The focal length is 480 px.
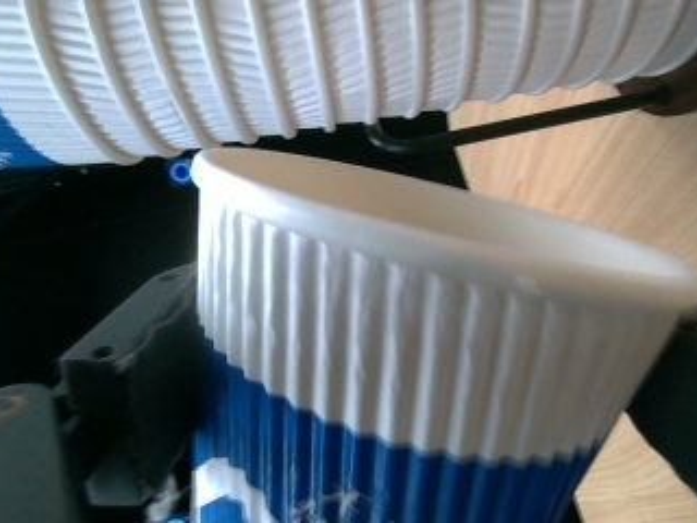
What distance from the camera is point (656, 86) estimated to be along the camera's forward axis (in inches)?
7.12

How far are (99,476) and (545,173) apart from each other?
12.83 inches

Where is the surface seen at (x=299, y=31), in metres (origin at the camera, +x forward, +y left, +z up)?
(0.139, 0.014, 0.067)

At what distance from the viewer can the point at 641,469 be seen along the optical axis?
265mm

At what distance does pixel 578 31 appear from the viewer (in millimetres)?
145

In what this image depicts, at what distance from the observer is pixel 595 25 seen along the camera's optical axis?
145 mm

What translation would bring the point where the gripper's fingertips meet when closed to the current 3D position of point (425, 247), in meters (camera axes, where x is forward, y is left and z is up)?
(-0.067, 0.006, 0.008)

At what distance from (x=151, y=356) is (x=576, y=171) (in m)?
0.28

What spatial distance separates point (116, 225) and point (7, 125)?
1.42 metres

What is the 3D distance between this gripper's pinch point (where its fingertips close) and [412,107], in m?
0.08

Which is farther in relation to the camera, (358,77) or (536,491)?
(358,77)

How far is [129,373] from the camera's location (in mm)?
63

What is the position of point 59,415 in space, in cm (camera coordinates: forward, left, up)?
(6.4, 3.8, -2.0)

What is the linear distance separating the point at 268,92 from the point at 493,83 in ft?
0.25

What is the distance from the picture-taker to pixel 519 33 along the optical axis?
0.473 ft

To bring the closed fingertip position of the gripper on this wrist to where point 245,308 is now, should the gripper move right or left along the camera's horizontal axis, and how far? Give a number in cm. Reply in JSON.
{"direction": "left", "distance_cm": 2.5}

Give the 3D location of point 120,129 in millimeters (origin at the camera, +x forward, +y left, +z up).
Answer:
(156, 74, 43)

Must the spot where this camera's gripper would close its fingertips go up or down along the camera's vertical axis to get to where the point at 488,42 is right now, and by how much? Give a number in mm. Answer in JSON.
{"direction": "up", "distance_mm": 75}

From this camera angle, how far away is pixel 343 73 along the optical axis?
0.489 feet

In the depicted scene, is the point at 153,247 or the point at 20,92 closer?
the point at 20,92

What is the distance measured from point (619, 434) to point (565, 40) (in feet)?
0.81

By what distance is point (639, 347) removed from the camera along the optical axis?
0.186 ft

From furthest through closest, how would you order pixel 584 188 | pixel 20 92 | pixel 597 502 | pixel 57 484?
pixel 597 502 > pixel 584 188 > pixel 20 92 > pixel 57 484

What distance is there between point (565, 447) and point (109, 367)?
59 mm

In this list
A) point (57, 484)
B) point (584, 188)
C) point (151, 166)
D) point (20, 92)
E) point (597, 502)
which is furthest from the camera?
point (151, 166)

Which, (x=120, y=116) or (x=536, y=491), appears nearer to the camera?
(x=536, y=491)

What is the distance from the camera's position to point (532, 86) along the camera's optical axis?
6.61 inches
